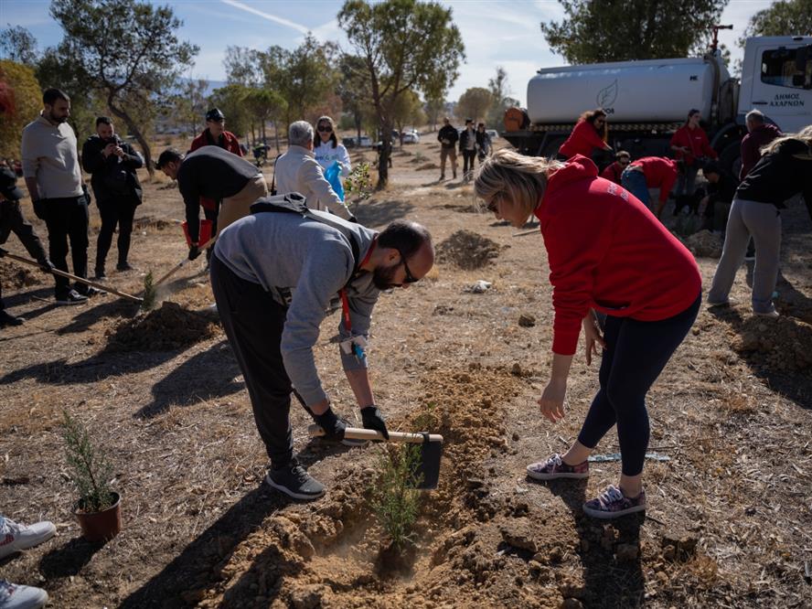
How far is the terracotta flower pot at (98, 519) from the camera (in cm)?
257.0
